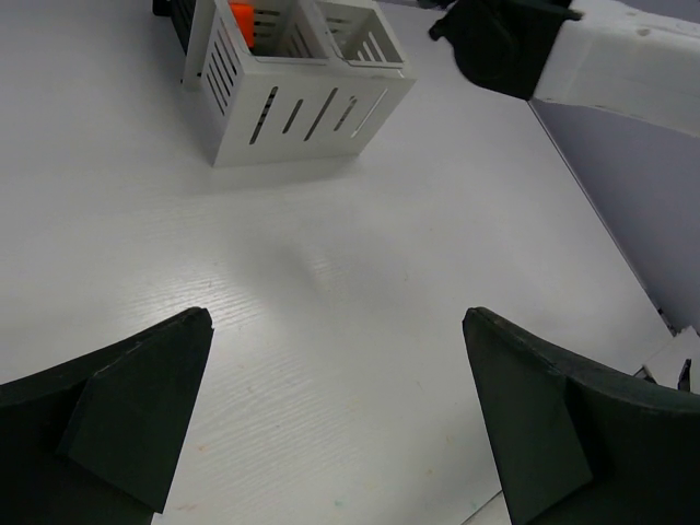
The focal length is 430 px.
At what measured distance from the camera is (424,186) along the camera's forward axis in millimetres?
562

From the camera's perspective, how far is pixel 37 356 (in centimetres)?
30.0

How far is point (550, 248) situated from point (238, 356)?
1.593ft

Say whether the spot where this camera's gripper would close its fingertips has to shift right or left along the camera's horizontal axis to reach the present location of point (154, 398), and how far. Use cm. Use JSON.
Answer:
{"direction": "left", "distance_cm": 4.6}

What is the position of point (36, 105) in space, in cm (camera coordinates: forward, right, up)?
(37.2, -27.8, 14.3)

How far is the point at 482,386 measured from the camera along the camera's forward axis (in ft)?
0.431

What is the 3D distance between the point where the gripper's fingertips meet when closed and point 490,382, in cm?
5.5

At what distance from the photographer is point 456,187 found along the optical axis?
59.1 cm

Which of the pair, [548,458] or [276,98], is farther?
[276,98]

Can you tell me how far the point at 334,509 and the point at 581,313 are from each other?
0.446 meters

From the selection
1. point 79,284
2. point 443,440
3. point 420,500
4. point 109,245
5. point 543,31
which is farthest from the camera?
point 443,440

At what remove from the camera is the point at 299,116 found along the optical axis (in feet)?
1.333

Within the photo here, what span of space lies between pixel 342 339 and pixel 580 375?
340 millimetres

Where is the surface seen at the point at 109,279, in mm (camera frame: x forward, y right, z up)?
(342, -196, -9)

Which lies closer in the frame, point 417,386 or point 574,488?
point 574,488

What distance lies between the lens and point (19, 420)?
66mm

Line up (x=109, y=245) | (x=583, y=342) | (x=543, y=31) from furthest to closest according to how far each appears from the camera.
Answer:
1. (x=583, y=342)
2. (x=109, y=245)
3. (x=543, y=31)

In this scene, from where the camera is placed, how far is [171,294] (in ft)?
1.178

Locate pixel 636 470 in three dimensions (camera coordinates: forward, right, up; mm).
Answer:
(61, 41, -29)

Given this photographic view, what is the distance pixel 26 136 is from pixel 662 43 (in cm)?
47.1

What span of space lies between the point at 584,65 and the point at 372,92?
20.1cm

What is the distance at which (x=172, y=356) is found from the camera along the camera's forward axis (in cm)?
12.0

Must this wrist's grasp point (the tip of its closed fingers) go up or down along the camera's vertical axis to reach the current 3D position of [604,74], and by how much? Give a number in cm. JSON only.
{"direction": "up", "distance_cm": 14.0}

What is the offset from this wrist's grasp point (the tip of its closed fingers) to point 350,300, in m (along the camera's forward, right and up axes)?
(0.288, 0.003, -0.016)

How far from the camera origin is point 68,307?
1.052 feet

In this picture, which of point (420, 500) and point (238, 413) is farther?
point (420, 500)
